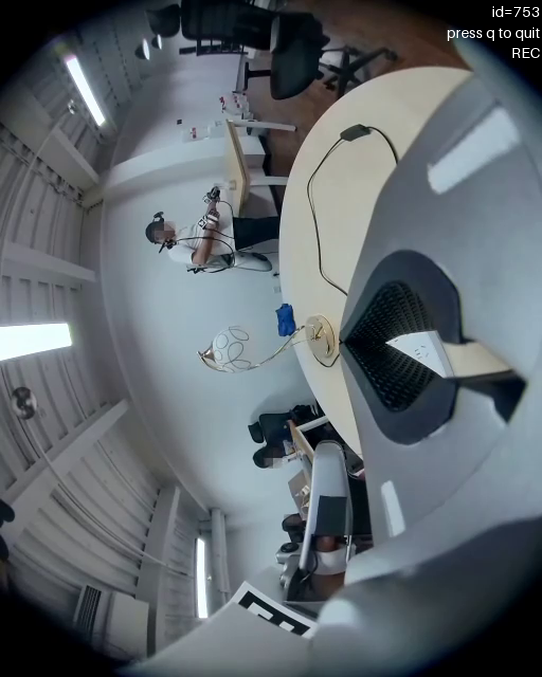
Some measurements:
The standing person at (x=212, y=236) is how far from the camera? Somewhere near 104 cm.
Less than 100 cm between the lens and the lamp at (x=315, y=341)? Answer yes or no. Yes
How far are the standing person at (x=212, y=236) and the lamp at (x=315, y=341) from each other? 109 cm or so.
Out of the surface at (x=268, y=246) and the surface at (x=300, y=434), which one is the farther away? The surface at (x=268, y=246) lies farther out.
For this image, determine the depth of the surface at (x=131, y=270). I'd say 137 cm.
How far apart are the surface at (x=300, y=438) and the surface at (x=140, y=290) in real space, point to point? Roughly 215 cm in a straight line.
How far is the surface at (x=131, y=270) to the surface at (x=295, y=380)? My estimate is 232 cm.
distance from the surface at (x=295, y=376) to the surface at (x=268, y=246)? My estimate is 154 cm.
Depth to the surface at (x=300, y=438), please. It's roughly 119 cm from the lens.
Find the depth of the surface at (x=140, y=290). About 142 cm from the camera.
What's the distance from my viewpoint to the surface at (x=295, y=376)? 193 cm from the camera.
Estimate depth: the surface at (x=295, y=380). That's 194 cm.
